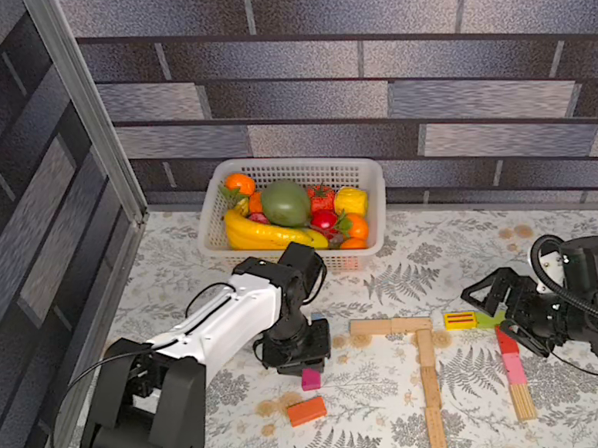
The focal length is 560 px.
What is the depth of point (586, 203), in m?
1.284
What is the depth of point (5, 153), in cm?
83.0
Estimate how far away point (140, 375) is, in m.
0.532
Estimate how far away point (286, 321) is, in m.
0.753
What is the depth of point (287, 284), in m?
0.690
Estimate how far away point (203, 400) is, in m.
0.513
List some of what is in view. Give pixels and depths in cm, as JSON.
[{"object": "pink block", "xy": [515, 373], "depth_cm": 97.4}, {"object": "wood block near blue", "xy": [425, 339], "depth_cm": 101.7}, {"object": "red toy fruit", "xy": [325, 200], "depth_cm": 116.5}, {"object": "yellow toy pepper", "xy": [354, 200], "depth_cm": 116.0}, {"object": "green toy mango", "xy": [286, 203], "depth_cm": 110.3}, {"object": "white plastic basket", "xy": [368, 173], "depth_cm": 117.1}]
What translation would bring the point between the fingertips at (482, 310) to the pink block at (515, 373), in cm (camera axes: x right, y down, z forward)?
8.7, 12.4, 15.5
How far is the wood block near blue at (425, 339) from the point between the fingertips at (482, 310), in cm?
22.2
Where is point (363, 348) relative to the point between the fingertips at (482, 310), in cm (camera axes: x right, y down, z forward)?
-17.9, 8.8, 19.8
